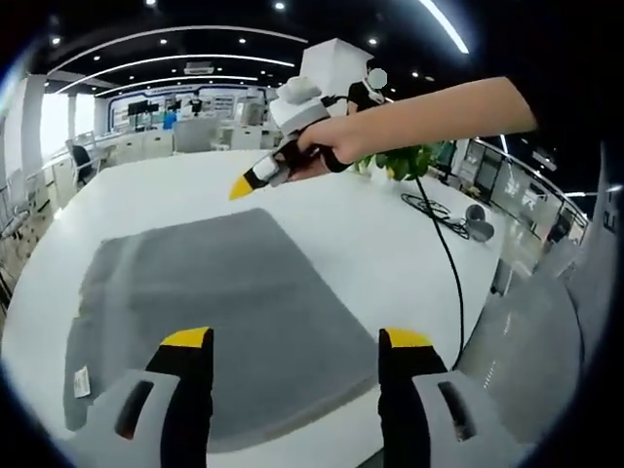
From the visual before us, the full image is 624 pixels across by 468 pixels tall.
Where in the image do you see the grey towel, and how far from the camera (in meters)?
[224, 312], 0.217 meters

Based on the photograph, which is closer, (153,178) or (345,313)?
(345,313)

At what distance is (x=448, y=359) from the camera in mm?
190

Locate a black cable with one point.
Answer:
(450, 263)

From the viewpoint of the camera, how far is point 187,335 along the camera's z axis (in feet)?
0.287

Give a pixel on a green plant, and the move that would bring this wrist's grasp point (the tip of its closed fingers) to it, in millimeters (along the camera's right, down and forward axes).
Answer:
[409,161], offset (392, -334, 536)

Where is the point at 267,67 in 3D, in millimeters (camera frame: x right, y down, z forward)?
(-1074, -4879, 4385)

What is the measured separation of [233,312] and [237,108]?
396.3 cm

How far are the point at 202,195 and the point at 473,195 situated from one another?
645.5cm

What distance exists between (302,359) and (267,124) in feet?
10.856

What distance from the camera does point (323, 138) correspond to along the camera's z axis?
230 millimetres

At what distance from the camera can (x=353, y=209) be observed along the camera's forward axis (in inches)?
21.13

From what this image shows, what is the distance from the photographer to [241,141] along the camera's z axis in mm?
2429

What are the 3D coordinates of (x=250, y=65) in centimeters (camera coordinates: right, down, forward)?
(-158.3, -495.1, 426.9)

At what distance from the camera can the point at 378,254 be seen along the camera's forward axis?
0.371 m

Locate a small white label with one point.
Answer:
(82, 381)

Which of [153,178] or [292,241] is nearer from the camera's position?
[292,241]

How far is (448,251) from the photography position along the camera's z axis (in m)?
0.434

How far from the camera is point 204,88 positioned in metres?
4.349

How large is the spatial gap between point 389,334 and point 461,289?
35.5 cm
